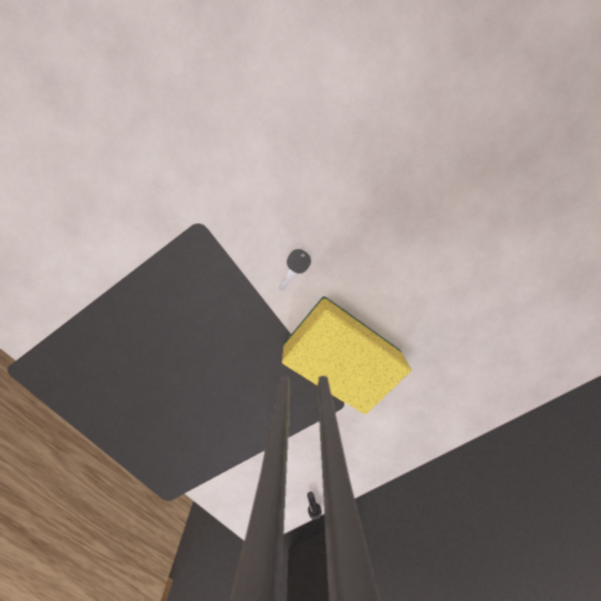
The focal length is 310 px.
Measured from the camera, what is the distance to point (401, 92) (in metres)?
0.255

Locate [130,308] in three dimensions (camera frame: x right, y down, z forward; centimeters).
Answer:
(-17.5, 0.8, 32.5)

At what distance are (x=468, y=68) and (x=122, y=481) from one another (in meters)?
0.769

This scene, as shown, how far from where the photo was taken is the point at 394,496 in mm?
1322

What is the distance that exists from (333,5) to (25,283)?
37.0 centimetres

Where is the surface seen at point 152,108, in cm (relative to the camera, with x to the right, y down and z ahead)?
(-12.1, -15.7, 25.9)

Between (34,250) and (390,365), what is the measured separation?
1.180 feet

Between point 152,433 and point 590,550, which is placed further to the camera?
point 590,550

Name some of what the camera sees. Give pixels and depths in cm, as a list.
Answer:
- key (295,265): 30.5 cm
- sponge (345,356): 30.3 cm
- bolt (313,507): 41.6 cm

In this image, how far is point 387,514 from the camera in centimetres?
136.4

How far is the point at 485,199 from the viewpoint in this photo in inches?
11.26

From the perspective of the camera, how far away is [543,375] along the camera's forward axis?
0.357 m

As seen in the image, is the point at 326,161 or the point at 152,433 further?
the point at 152,433

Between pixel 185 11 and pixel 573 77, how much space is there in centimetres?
30.8

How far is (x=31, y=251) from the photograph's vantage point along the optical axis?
11.90 inches

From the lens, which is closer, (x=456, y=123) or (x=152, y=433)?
(x=456, y=123)

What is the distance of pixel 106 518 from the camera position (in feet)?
1.722

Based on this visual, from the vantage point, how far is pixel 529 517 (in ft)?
4.511
